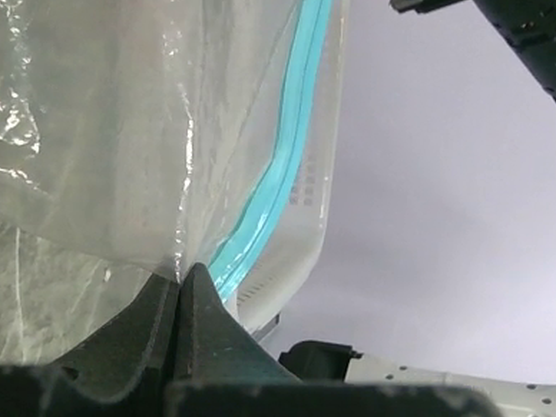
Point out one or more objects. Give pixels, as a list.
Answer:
- zipper (290, 145)

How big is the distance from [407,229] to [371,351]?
18.3 centimetres

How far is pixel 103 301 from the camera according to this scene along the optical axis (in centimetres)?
37.4

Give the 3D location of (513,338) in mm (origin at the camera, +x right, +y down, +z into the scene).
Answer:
(303, 169, 766)

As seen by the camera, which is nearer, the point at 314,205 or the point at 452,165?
the point at 314,205

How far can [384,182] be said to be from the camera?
0.793 meters

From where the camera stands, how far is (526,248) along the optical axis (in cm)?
75.3

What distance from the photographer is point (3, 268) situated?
27.5 centimetres

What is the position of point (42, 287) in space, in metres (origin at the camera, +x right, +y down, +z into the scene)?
(-0.135, 0.045, 0.307)

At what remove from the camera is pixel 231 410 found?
0.032 metres

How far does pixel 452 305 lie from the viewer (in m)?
0.784

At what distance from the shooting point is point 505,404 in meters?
0.471

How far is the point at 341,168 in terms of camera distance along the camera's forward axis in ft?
2.650

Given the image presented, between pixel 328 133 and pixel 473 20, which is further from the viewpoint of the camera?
pixel 473 20

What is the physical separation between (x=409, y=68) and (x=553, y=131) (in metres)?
0.192

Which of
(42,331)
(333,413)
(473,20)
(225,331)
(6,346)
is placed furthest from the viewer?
(473,20)

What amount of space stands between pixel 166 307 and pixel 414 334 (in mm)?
742

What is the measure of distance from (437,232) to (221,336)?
2.370 ft
